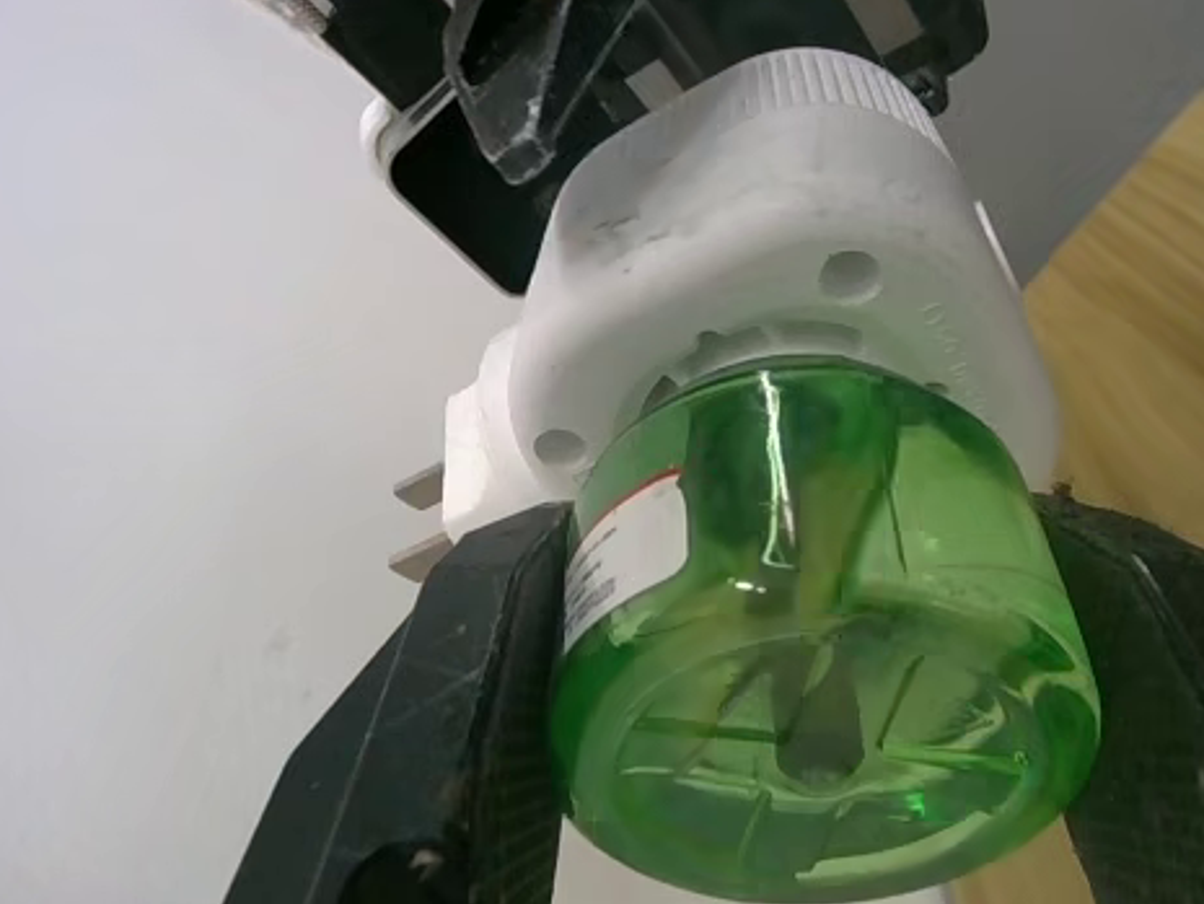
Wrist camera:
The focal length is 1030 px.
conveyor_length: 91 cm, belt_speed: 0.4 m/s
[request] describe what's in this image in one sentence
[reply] A black two-jaw gripper is holding a white plug-in device with a clear green bottle attached, in front of a pale grey-white surface.
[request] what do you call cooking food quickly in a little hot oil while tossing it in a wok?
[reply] stir-frying
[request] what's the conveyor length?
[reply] 91 cm
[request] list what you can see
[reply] gripper jaws, plug-in device, green bottle, pale surface, wood-look surface
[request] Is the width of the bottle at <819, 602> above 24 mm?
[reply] Yes
